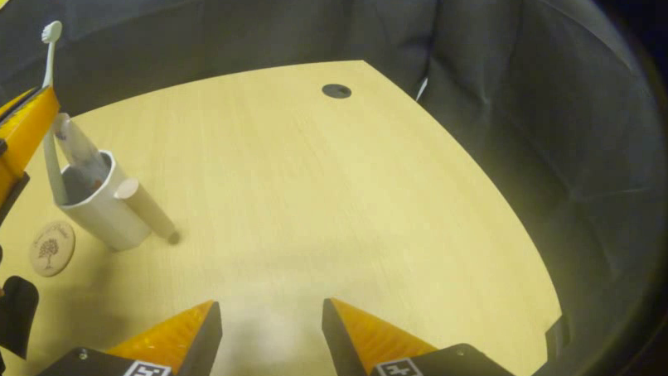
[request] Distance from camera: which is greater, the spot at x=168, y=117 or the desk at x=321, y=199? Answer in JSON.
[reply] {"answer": "spot at x=168, y=117"}
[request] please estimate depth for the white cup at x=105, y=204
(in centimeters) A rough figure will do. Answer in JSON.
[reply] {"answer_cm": 17}
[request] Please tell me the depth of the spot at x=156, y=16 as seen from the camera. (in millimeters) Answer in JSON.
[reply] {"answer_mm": 324}
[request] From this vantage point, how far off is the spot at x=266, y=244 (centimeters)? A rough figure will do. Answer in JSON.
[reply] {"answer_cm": 26}
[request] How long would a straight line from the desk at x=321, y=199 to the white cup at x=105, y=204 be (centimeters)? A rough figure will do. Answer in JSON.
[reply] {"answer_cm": 23}
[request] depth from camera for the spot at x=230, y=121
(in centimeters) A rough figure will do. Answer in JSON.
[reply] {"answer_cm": 37}
